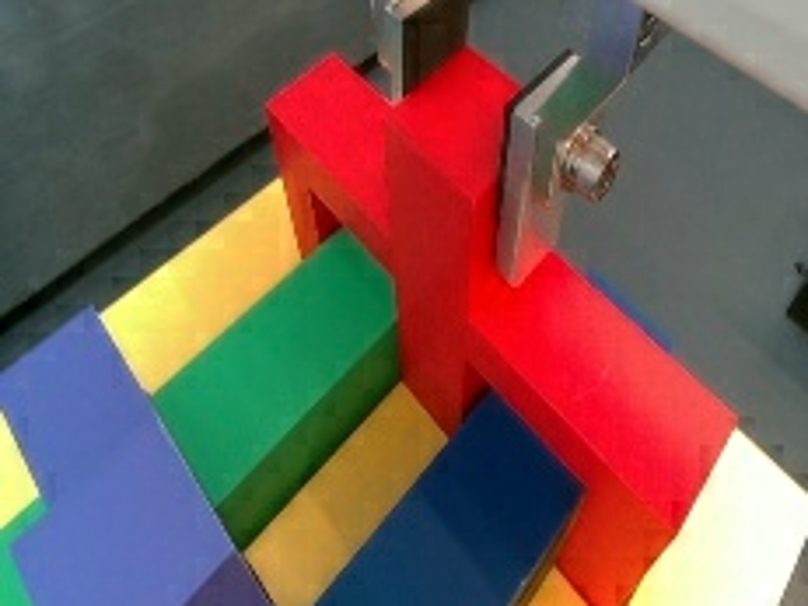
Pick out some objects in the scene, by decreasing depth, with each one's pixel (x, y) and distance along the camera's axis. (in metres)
1. yellow board: [183, 306], 0.217 m
2. green block: [281, 390], 0.171 m
3. dark blue block: [68, 404], 0.148 m

